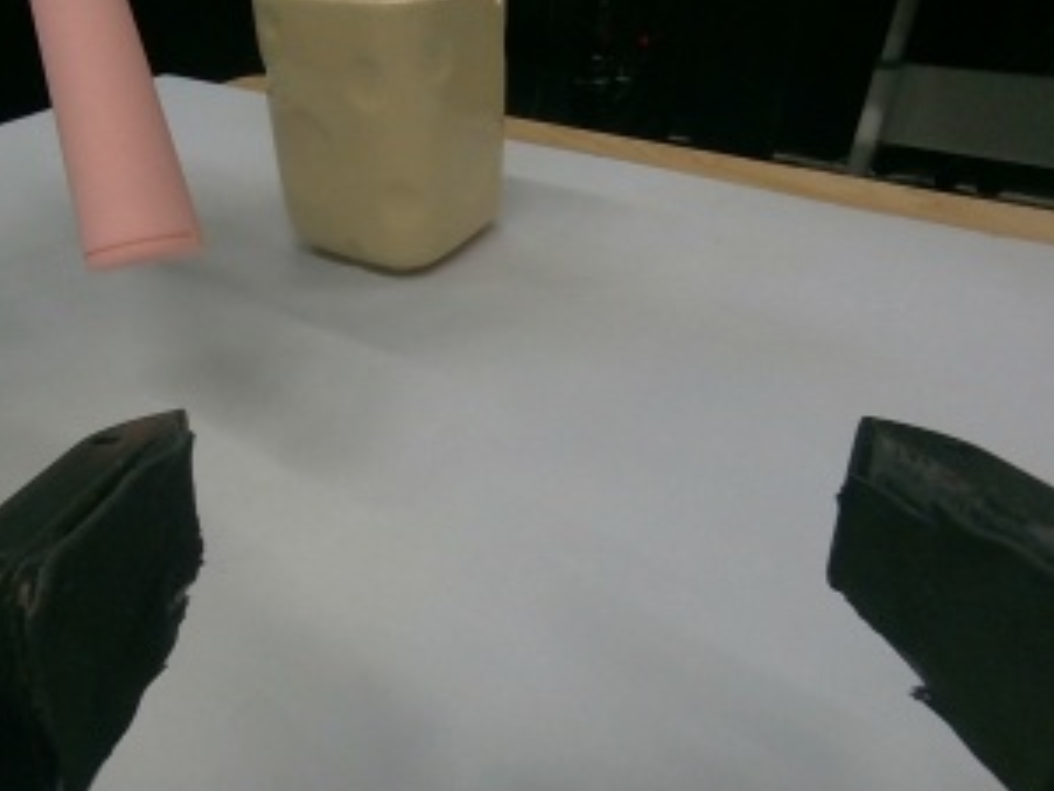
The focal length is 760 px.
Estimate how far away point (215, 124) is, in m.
0.526
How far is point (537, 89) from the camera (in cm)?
162.5
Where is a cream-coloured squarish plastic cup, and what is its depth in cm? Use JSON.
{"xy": [383, 61], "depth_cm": 27.6}
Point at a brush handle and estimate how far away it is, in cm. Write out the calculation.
Position in the image: (131, 194)
Opposite edges: (61, 134), (164, 112)
Apparent size = √((164 - 61)² + (134 - 112)²) = 105 px
Physical size ≈ 2.6 cm
Depth = focal length × physical size / apparent size = 760 × 2.6 / 105 = 18.8 cm
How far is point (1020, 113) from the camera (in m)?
1.359
